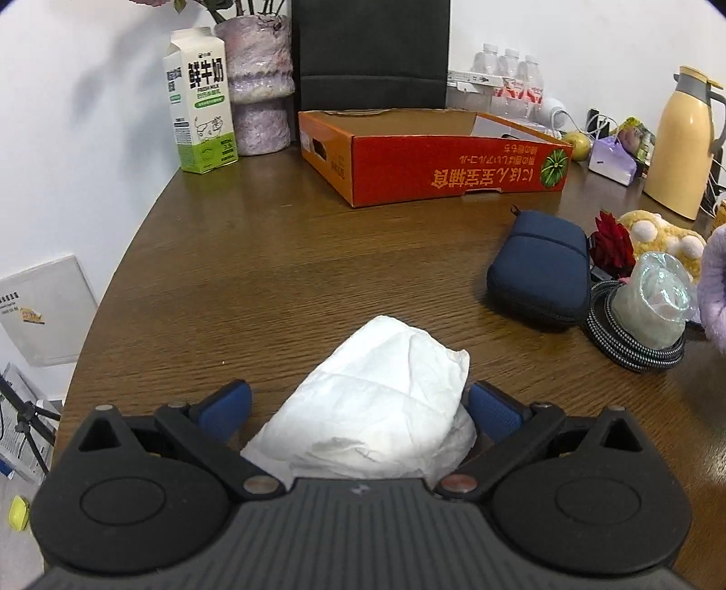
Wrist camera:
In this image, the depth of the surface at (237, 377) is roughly 17 centimeters.
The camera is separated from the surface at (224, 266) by 25 centimeters.
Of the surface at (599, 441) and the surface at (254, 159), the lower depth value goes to the surface at (599, 441).
